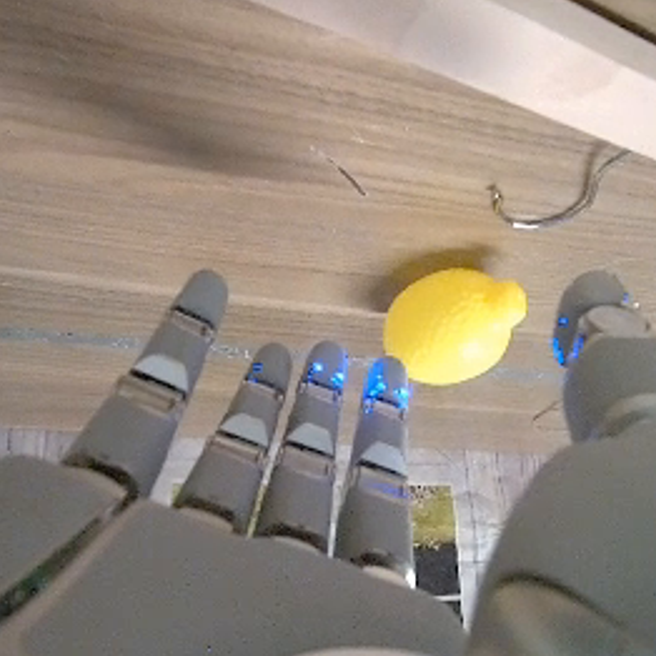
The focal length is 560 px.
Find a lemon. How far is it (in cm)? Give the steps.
Pixel: (459, 311)
Edge pixels: (386, 326), (512, 326)
Size in pixels = 512 - 386 = 126 px
Physical size ~ 6.7 cm
Depth = focal length * physical size / size in pixels = 560 * 6.7 / 126 = 29.8 cm
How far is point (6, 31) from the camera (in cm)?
17.6
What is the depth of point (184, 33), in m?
0.178
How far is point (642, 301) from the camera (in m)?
0.357
